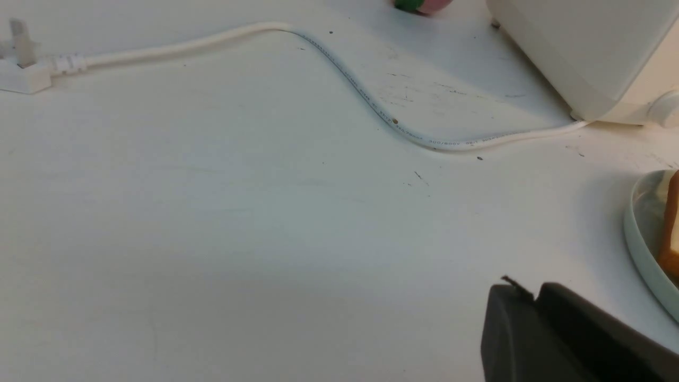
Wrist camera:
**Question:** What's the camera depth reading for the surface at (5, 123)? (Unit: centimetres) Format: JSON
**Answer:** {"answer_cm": 23.8}

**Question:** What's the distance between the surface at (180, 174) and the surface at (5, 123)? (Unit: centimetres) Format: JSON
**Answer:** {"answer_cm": 8.8}

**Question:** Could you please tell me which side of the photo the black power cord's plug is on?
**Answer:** The power cord is actually white, not black, and its plug is on the left side.

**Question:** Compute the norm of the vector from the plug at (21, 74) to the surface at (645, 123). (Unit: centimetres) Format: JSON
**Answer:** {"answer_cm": 46.9}

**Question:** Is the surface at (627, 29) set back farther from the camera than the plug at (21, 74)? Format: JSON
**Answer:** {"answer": true}

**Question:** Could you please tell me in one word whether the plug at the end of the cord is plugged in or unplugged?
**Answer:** Unplugged

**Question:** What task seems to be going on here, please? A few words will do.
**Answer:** Possibly making toast

